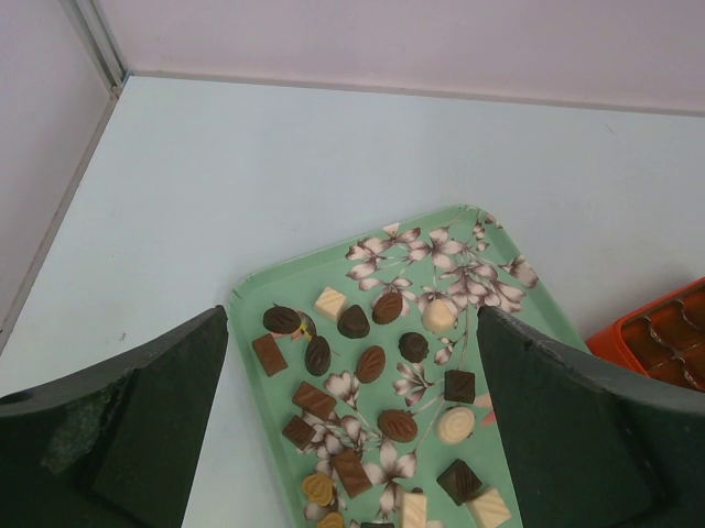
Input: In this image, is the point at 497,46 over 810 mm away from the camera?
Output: No
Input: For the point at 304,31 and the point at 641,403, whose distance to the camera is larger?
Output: The point at 304,31
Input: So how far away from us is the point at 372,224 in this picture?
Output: 487 mm
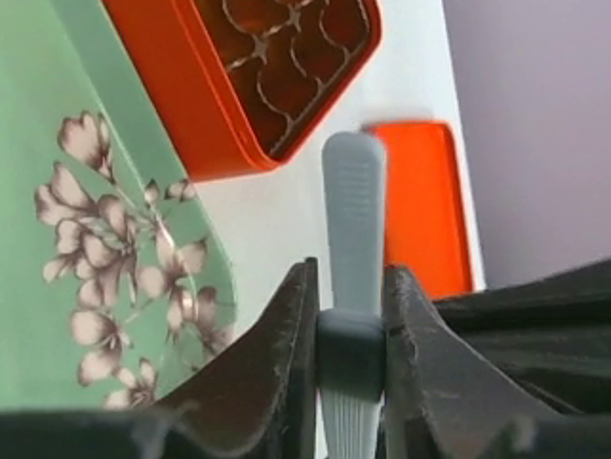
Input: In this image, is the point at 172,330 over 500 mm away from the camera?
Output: No
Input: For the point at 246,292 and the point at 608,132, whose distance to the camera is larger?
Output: The point at 608,132
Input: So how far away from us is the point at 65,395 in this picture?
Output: 300 mm
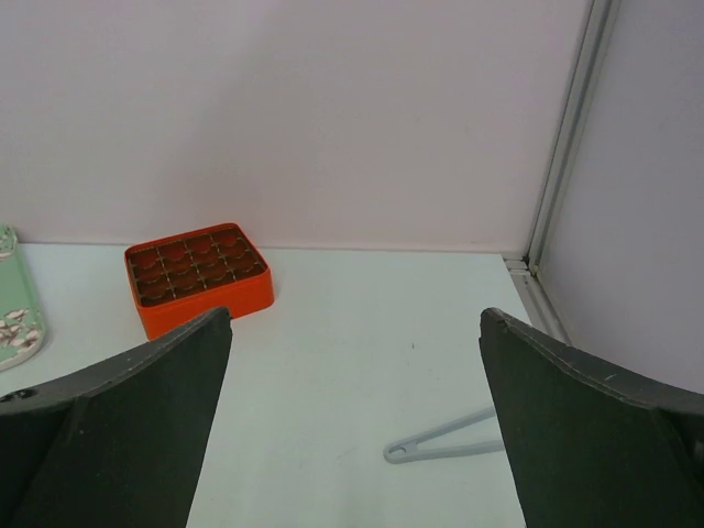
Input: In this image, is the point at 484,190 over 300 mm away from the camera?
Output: Yes
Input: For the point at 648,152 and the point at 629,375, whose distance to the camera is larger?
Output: The point at 648,152
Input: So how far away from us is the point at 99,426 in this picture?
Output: 75 mm
